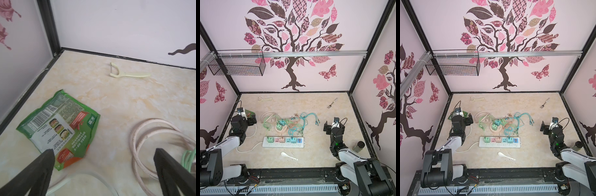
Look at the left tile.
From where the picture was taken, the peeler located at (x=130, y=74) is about 0.351 metres away.
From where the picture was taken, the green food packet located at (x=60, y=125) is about 0.243 metres away.
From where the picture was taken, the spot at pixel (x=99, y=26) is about 0.390 metres away.
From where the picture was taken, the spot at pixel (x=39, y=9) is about 0.357 metres away.
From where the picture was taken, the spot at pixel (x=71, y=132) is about 0.233 metres away.
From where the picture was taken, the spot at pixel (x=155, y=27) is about 0.359 metres away.
